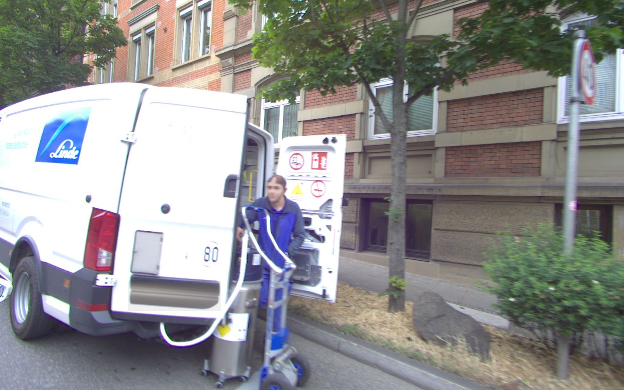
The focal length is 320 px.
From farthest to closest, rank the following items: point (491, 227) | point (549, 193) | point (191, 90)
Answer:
1. point (491, 227)
2. point (549, 193)
3. point (191, 90)

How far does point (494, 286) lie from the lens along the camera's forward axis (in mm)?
5864

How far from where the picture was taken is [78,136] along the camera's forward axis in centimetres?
275

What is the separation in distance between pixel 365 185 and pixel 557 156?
3.60 metres

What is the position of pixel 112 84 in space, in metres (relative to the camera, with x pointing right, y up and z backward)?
(-1.64, 0.94, -2.62)

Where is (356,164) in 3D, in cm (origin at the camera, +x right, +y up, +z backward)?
(105, 91, -778)

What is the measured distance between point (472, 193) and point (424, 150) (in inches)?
55.6

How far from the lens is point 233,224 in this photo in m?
2.43

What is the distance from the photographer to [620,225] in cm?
505

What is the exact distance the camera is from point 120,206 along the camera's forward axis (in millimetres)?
2389

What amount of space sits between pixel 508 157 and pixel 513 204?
2.84 ft

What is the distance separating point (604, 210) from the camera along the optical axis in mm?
5399

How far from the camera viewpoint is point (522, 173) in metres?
5.87

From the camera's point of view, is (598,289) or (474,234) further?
(474,234)

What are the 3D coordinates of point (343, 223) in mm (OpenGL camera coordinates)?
(323, -203, -3414)

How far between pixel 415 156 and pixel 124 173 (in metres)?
6.12

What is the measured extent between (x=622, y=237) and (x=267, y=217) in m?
5.65

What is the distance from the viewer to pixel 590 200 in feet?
17.2

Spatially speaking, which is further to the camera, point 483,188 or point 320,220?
point 483,188

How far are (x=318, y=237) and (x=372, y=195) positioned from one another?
418 centimetres

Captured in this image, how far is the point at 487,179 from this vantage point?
613 cm

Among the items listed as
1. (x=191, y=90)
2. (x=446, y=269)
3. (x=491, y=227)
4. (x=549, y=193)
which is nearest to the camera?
(x=191, y=90)
